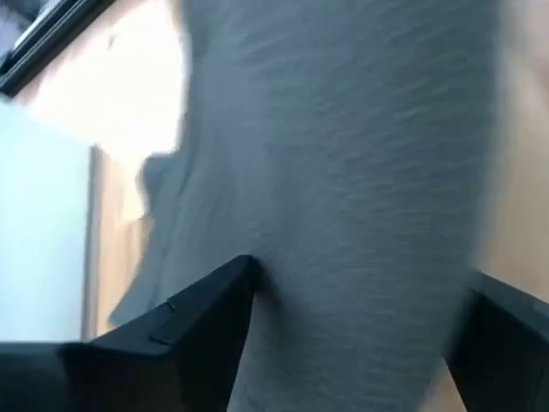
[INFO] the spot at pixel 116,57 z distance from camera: 404 millimetres
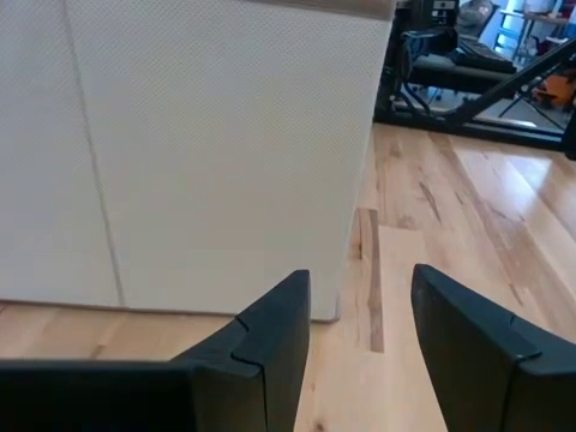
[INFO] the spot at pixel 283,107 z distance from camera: 193 millimetres
